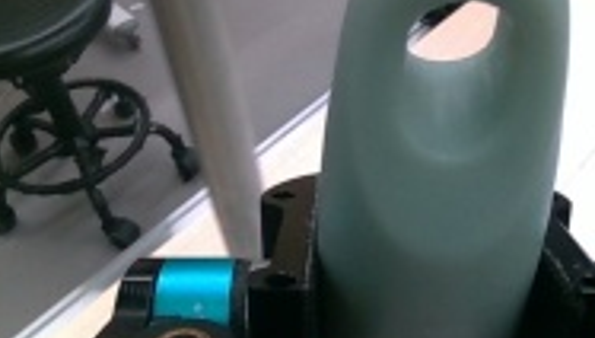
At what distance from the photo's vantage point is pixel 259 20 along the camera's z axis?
182.7 cm

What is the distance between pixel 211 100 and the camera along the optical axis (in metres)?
0.193

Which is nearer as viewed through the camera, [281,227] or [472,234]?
[472,234]

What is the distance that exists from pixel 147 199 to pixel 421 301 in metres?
1.388

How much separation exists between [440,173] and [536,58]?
0.053 ft

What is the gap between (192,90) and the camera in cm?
19.1

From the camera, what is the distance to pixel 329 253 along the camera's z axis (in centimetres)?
9.0

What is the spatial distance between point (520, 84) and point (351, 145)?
2.0 centimetres

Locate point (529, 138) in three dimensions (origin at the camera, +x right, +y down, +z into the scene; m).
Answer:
(0.026, -0.003, 0.076)

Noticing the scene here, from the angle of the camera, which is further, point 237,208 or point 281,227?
point 237,208

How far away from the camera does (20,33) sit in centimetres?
111.0

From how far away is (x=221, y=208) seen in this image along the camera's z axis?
22.8cm

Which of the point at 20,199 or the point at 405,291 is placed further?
the point at 20,199

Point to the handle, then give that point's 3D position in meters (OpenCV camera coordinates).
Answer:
(459, 36), at (0.162, -0.131, 0.682)

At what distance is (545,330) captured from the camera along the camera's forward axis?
0.087 meters

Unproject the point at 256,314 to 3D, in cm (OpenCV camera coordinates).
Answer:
(-0.5, 1.8, 8.4)

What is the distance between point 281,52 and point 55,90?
603mm

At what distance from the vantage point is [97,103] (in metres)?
1.467
